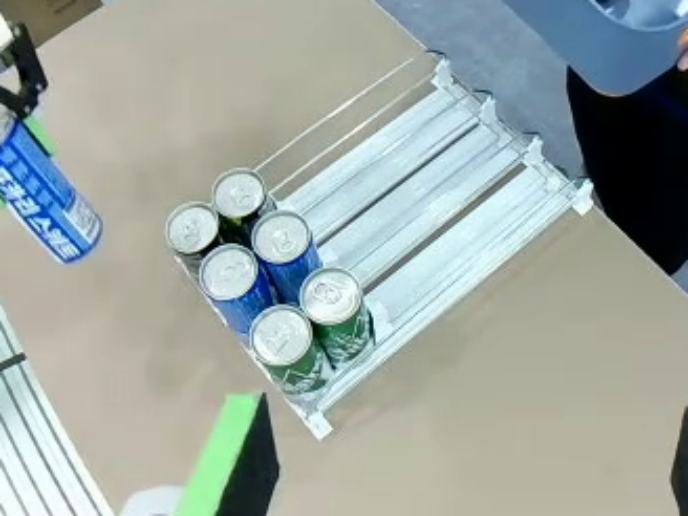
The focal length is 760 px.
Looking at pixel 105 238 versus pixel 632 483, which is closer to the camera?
pixel 632 483

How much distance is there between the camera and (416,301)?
761 mm

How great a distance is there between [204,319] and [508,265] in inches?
12.74

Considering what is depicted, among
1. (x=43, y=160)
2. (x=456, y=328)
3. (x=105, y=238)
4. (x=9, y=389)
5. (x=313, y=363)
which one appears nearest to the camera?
(x=43, y=160)

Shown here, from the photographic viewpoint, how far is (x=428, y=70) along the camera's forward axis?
2.909 ft

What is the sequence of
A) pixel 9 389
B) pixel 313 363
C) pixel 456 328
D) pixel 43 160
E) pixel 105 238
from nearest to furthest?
pixel 43 160 < pixel 313 363 < pixel 456 328 < pixel 105 238 < pixel 9 389

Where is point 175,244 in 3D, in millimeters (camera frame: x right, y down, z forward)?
(-157, -11, 688)

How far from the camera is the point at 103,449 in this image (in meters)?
0.742

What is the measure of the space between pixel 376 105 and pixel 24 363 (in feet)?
1.860

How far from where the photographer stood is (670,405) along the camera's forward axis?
2.229 ft

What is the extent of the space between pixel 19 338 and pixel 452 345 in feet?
1.584

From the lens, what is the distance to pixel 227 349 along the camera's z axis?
772 mm

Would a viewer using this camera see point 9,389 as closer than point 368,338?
No

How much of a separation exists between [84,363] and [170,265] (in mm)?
145

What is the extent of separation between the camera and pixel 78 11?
207.7 centimetres

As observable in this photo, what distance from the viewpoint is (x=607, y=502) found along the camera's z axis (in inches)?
25.65

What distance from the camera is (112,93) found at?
941mm

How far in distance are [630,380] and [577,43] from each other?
335 millimetres

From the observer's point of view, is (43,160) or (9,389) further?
(9,389)

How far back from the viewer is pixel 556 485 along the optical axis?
66.6 centimetres

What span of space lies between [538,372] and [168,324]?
38.5 centimetres

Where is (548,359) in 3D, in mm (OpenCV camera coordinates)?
(199, 102, 719)

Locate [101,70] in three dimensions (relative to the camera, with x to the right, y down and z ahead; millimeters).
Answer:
(-332, -245, 961)
